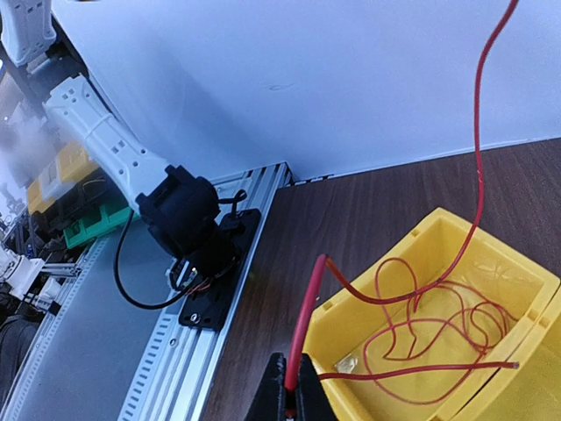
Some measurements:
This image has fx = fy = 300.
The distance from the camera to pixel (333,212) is 0.394 m.
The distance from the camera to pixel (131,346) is 0.360 m.
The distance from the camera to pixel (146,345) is 0.351 m.
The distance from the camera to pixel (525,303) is 0.167 m.
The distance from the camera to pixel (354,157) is 0.485 m.
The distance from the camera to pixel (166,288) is 0.423 m.
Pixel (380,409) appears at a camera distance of 0.196 m.
